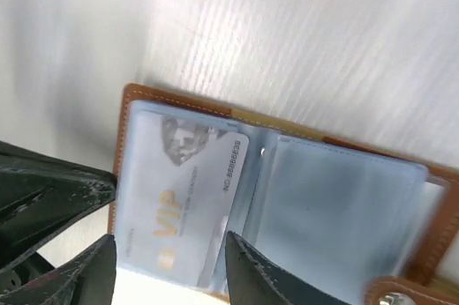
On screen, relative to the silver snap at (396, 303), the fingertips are higher.
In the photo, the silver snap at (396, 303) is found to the right of the gripper.
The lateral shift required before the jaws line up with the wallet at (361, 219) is 7.9 centimetres to the right.
